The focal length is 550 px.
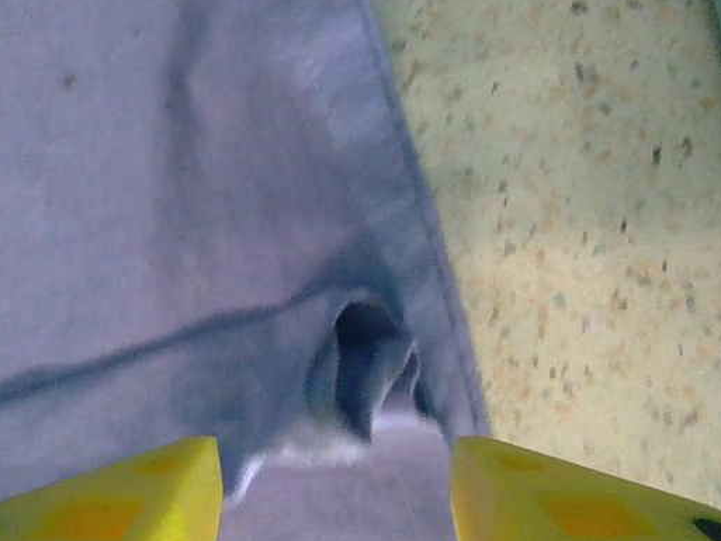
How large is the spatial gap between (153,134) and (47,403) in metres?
0.09

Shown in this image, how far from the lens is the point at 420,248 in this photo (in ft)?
0.46

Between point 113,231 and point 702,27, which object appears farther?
point 113,231

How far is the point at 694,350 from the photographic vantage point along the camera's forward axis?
13.5 cm

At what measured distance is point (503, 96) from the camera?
0.13m

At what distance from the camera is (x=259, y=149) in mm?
140

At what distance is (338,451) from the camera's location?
0.462 ft

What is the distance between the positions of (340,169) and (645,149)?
0.235 feet

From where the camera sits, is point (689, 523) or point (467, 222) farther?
point (467, 222)

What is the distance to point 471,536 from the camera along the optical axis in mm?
85

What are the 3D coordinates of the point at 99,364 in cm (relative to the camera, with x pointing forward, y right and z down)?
(15.2, -7.4, 2.7)

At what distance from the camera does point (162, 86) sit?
5.54 inches

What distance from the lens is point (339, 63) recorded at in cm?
13.6

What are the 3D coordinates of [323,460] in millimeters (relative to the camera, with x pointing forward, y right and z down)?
(147, -10, 50)

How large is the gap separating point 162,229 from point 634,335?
122 millimetres

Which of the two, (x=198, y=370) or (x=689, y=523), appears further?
(x=198, y=370)

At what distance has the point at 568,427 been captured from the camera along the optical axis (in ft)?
0.46

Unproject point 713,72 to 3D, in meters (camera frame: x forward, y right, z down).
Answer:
(0.127, 0.080, -0.045)

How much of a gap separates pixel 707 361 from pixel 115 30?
0.17m

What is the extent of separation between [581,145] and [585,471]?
8.1cm

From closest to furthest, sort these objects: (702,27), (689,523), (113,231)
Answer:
(689,523) < (702,27) < (113,231)

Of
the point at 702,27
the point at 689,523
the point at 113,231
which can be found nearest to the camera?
the point at 689,523

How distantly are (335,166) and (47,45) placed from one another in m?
0.09
